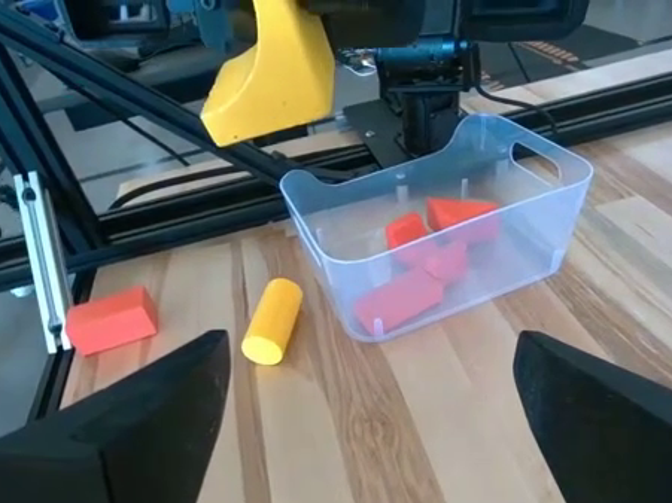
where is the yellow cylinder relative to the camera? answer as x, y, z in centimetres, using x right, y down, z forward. (-3.6, 2.7, 35.1)
